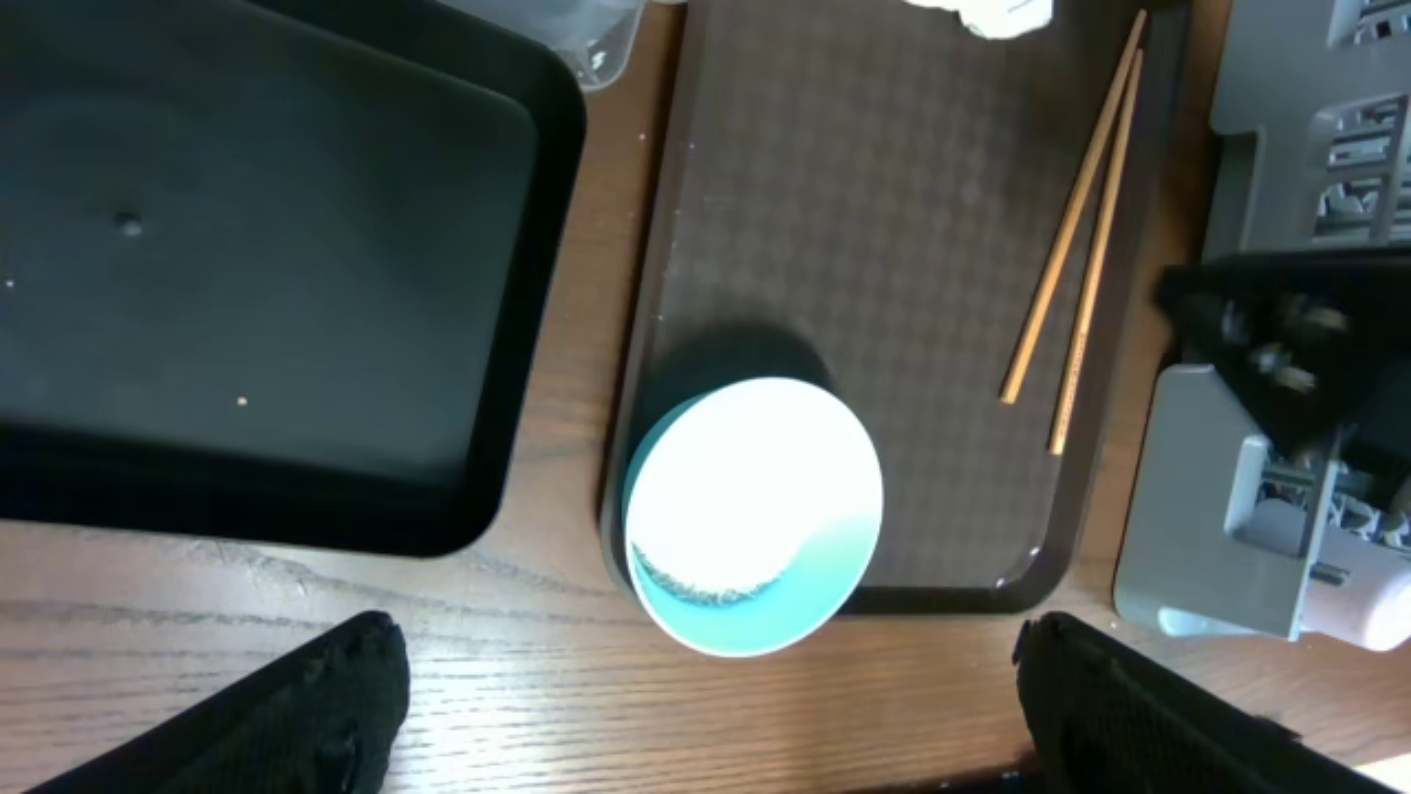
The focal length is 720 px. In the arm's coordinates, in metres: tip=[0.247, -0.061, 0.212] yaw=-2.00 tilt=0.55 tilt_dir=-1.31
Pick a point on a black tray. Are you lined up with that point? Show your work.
Black tray: at (292, 162)
Spot straight below the gripper: (484, 424)
Offset right in the image: about -0.063 m
Offset up in the image: about 0.097 m
Image right, in the arm's axes = (cos(yaw), sin(yaw)) = (cos(-2.00), sin(-2.00)) = (-0.416, -0.909)
Image up, in the arm's axes = (-sin(yaw), cos(yaw)) = (0.909, -0.416)
Move = offset right * image right + offset up * image up = -0.063 * (-0.416, -0.909) + 0.097 * (0.909, -0.416) = (0.114, 0.017) m
Target = tip + move = (0.247, -0.061) + (0.114, 0.017) = (0.361, -0.044) m
Distance to move = sqrt(0.114^2 + 0.017^2) = 0.115 m
Lined up (within 0.02 m)? 0.115 >= 0.02, so no
